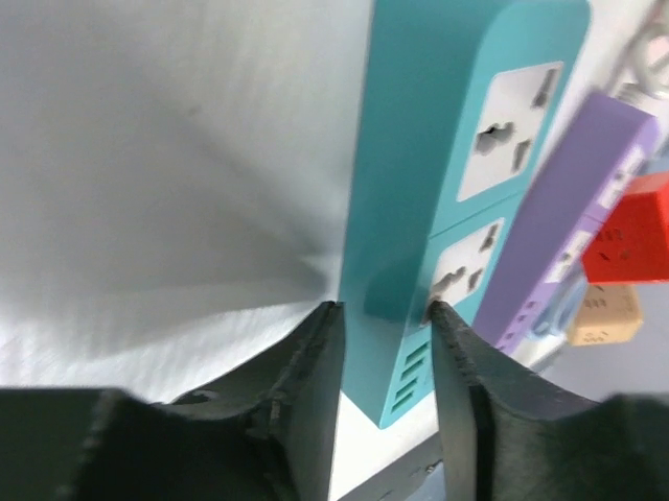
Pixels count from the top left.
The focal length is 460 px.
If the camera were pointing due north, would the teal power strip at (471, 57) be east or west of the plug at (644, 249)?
west

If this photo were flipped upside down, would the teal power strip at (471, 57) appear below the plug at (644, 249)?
yes

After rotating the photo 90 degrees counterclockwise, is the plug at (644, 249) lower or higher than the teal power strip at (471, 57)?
higher

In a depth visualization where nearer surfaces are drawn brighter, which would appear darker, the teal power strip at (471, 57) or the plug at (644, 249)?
the plug

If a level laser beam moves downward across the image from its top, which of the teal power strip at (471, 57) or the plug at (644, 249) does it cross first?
the teal power strip

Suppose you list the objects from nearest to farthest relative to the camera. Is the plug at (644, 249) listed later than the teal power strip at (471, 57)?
yes

